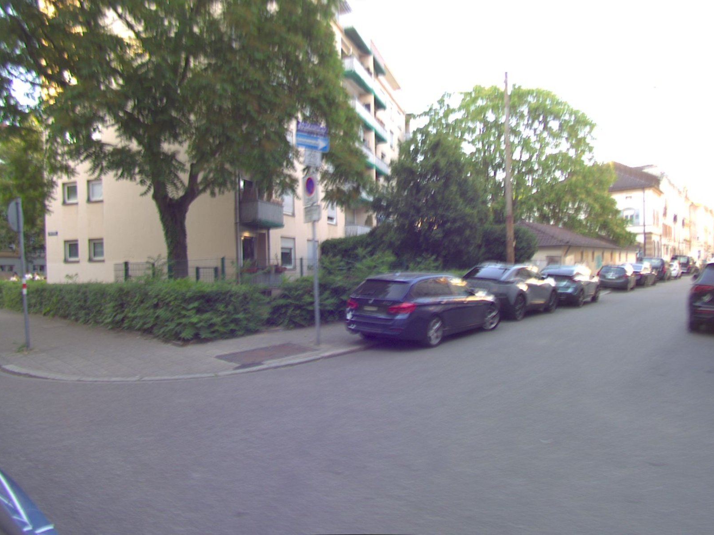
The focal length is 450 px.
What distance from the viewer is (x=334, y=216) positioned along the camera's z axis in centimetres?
2935

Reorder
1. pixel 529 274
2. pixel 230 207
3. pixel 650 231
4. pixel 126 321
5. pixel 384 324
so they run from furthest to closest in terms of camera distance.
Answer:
pixel 650 231, pixel 230 207, pixel 529 274, pixel 126 321, pixel 384 324

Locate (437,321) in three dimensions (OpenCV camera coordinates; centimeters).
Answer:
(159, 103, 878)

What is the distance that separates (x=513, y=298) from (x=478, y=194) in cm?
743

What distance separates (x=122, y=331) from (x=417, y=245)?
12660 mm

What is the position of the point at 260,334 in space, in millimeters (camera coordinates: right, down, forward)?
(-2104, 1425, 9795)

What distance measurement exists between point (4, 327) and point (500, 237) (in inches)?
749

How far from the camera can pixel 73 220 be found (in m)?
21.8

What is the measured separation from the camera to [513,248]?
19823mm

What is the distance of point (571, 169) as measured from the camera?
4252cm

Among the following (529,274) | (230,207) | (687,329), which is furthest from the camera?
(230,207)

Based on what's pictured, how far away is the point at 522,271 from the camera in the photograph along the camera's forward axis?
13.1m

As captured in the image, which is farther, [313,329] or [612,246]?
[612,246]

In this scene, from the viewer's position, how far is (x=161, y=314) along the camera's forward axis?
9.37 m

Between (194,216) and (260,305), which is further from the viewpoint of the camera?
(194,216)

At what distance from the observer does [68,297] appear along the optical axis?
13373 millimetres

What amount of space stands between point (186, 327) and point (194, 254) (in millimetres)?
10860

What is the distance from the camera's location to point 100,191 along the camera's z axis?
841 inches

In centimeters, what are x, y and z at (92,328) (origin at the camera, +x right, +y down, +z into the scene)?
(-681, 152, 1155)

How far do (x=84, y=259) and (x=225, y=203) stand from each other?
8.34m

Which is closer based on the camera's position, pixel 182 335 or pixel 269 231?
pixel 182 335

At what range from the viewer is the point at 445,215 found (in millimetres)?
17863

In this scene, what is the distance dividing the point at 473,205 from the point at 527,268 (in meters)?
4.65
